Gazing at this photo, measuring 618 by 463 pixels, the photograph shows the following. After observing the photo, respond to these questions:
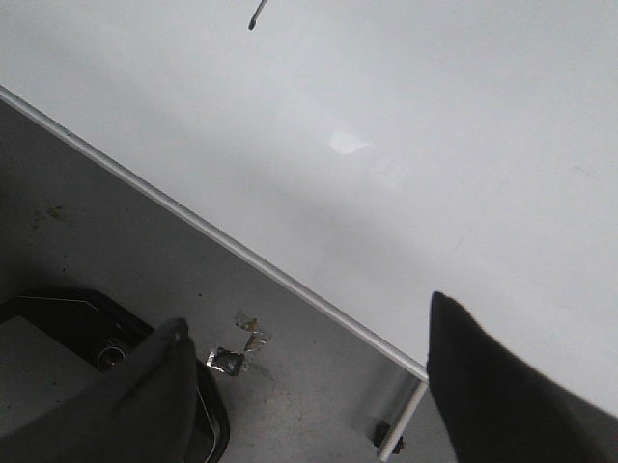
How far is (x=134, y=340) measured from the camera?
996mm

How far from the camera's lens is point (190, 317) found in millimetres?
1115

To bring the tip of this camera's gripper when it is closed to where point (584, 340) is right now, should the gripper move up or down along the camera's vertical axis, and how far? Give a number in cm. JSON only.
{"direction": "down", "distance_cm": 5.7}

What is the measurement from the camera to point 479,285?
0.370 meters

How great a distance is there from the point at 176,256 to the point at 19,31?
765 mm

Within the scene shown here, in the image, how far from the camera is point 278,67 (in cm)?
33.4

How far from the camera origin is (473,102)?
290mm

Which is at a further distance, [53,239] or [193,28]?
[53,239]

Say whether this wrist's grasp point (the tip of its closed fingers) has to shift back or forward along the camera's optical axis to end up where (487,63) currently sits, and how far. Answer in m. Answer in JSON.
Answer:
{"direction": "forward", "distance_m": 0.157}

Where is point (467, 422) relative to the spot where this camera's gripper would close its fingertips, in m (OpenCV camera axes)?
(0.029, 0.008, -0.023)

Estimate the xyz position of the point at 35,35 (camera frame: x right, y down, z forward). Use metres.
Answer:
(-0.235, -0.161, 0.416)

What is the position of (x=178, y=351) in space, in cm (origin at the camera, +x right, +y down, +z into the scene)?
(-2.7, 2.7, 10.0)

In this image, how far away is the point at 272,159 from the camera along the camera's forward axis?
0.386 m

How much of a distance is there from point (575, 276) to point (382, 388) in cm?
87.0

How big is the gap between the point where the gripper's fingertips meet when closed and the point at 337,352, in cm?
105.3

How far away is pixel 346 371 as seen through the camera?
112.2 cm

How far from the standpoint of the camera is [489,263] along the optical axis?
35.4 cm

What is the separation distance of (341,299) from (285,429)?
0.752m

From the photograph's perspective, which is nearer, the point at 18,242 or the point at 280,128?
the point at 280,128

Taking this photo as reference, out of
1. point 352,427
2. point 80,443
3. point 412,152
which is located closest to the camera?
point 80,443

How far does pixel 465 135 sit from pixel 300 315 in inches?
35.01

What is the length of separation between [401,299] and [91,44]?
338 mm

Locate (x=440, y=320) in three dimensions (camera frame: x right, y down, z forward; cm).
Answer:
(3.0, 2.3, 10.8)

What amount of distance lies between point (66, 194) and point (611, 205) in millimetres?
1142

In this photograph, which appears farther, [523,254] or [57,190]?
[57,190]

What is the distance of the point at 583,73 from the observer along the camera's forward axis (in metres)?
0.255

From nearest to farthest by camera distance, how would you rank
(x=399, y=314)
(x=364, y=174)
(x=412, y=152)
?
(x=412, y=152), (x=364, y=174), (x=399, y=314)
